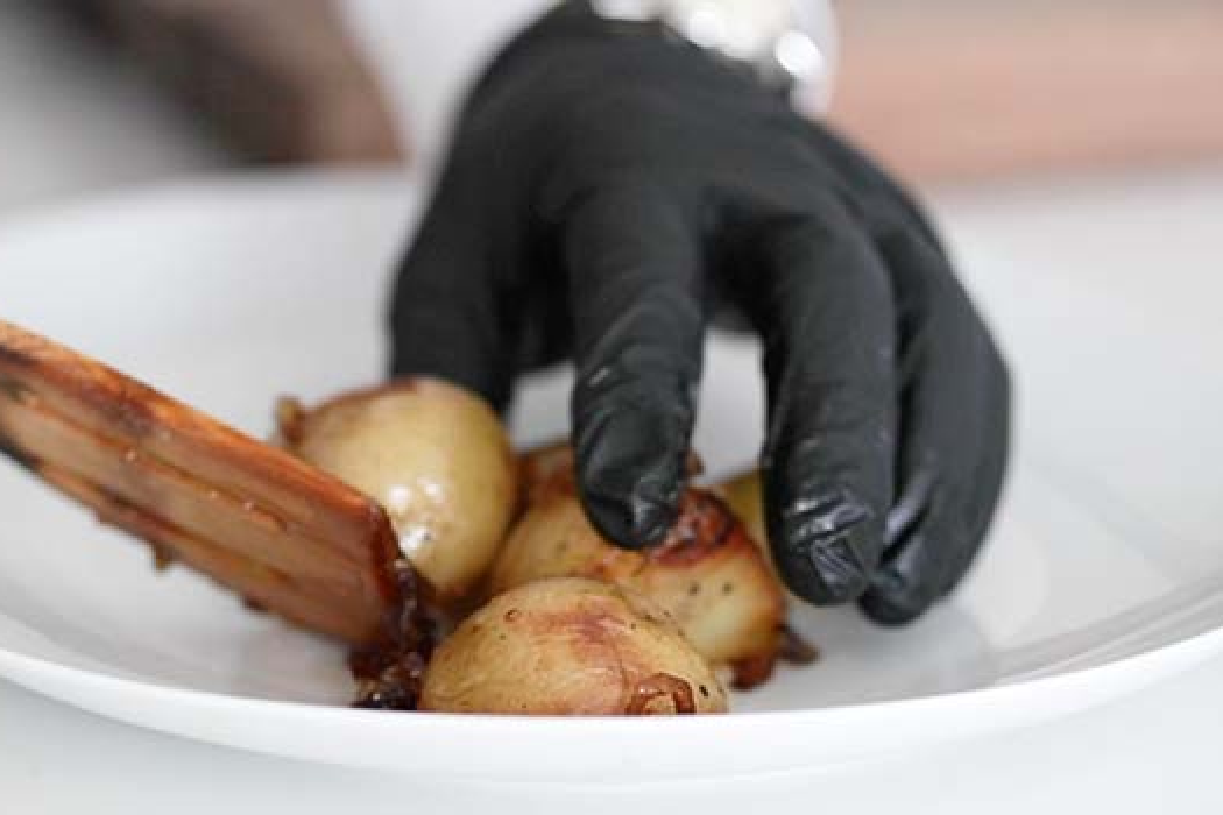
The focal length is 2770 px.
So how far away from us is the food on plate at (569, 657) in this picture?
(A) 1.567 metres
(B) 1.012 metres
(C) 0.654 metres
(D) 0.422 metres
D

